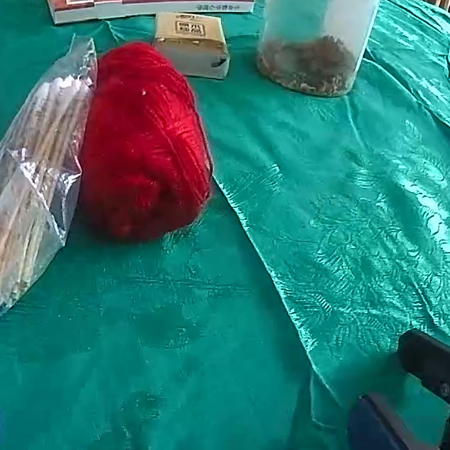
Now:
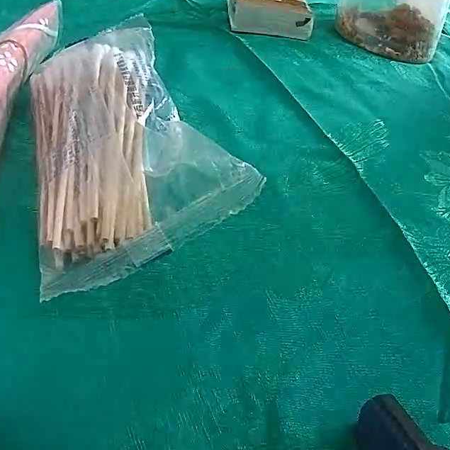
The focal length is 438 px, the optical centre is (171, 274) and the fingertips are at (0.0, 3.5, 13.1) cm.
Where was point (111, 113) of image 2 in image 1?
[24, 176]
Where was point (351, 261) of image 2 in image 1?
[220, 309]
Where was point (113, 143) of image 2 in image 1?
[24, 204]
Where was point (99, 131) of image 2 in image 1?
[14, 192]
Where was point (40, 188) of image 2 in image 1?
out of view
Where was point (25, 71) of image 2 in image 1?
out of view
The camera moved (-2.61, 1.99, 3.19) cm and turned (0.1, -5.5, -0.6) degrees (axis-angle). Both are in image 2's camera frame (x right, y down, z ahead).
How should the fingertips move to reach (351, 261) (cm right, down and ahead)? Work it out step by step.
Match in image 1: (220, 309)
Lens distortion: too large to triangulate
Depth by eye: about 14.5 cm
Right of the camera: about 6.3 cm
Down from the camera: about -0.5 cm
From the fingertips = (right, down, depth) - fingertips = (6.3, -0.5, 14.5) - (0.0, 3.5, 13.1) = (6.3, -4.0, 1.4) cm
Would closing now pinch that exact spot? no
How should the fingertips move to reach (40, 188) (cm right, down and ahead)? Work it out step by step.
Match in image 1: out of view, so can't triangulate
Depth by eye: about 14.7 cm
Right of the camera: about -4.6 cm
Down from the camera: about -3.0 cm
From the fingertips = (right, down, depth) - fingertips = (-4.6, -3.0, 14.7) - (0.0, 3.5, 13.1) = (-4.6, -6.5, 1.6) cm
Would closing now pinch that exact spot? no
